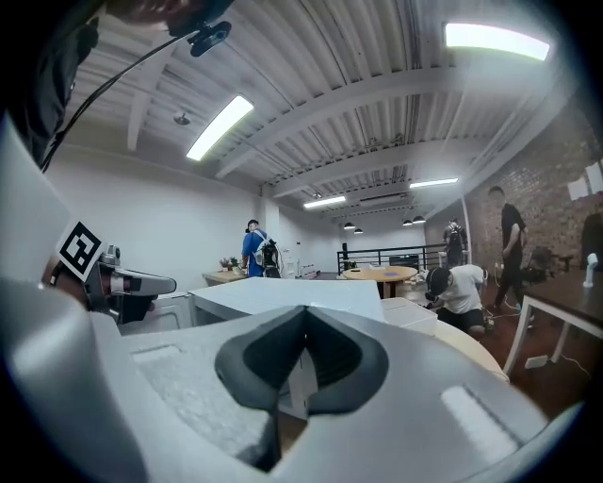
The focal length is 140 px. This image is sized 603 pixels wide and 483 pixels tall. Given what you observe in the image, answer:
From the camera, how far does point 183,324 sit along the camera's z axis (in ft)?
0.815

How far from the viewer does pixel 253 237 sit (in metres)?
1.828

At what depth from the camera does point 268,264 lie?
5.839 feet
